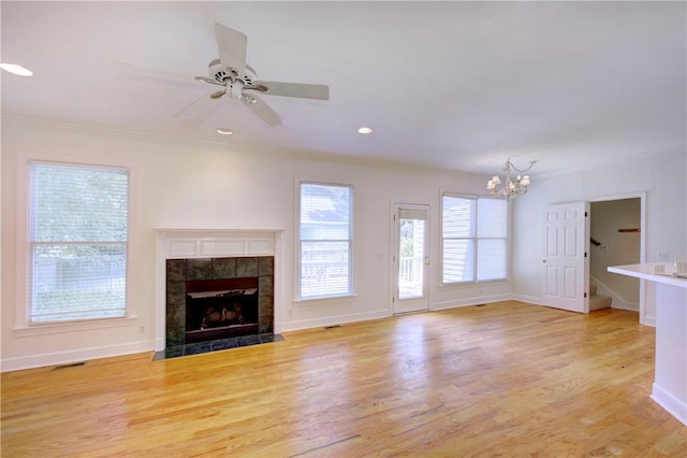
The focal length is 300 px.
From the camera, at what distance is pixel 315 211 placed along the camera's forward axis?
4.81 metres

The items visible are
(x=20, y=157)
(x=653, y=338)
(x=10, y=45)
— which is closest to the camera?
(x=10, y=45)

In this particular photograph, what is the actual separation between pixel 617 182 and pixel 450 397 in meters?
5.01

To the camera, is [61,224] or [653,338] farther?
[653,338]

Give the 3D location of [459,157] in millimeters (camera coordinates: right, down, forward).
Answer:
(1866, -1144, 4832)

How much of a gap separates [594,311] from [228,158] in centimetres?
701

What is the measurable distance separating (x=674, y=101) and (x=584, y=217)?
3247 mm

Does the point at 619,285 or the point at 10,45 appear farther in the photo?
the point at 619,285

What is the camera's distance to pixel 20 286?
10.7 feet

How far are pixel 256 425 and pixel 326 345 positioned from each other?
170 centimetres

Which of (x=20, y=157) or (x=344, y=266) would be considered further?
(x=344, y=266)

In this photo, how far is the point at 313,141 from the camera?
4.05m

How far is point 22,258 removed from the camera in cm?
326

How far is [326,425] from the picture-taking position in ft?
7.60

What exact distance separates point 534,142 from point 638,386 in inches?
114

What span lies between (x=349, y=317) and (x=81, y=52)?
4397mm

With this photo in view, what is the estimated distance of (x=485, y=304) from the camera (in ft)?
20.3

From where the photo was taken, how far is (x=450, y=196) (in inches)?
236

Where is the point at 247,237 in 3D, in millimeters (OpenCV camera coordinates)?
(-1350, 113, 4238)

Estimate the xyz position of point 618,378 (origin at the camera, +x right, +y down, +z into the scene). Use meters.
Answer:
(2.76, 1.50, 3.02)

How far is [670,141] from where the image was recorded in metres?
4.00

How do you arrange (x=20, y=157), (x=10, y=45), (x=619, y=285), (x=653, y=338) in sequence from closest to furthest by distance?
(x=10, y=45), (x=20, y=157), (x=653, y=338), (x=619, y=285)

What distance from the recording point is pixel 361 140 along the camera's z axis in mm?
3973
